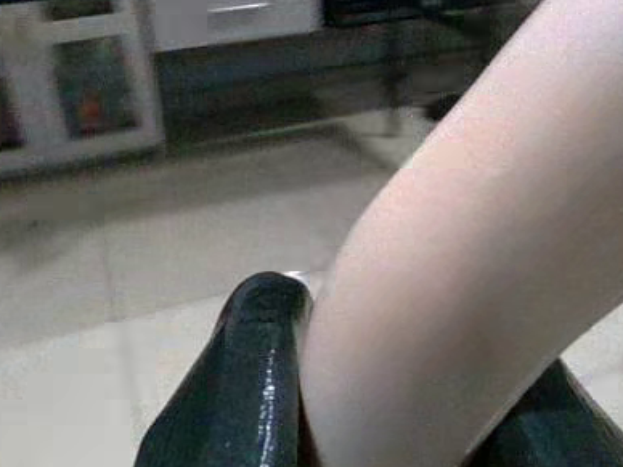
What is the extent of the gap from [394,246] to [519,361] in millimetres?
16

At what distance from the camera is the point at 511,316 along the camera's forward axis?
0.058m

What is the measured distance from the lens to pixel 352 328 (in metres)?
0.061

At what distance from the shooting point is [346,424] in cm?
6.2

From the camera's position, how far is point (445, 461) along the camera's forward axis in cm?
6.2

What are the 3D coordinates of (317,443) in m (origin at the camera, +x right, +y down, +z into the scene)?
(0.001, 0.021, 0.064)

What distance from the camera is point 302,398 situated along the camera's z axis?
6.5 cm

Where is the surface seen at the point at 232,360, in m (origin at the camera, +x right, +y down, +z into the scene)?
(-0.007, 0.012, 0.061)

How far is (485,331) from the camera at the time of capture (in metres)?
0.058

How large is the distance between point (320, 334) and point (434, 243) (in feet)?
0.051

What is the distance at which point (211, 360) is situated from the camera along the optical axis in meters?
0.063

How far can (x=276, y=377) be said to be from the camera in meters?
0.061

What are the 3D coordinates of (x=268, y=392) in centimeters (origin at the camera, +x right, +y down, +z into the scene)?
(-0.4, 1.4, 5.9)

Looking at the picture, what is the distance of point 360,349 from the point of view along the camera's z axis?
0.061m
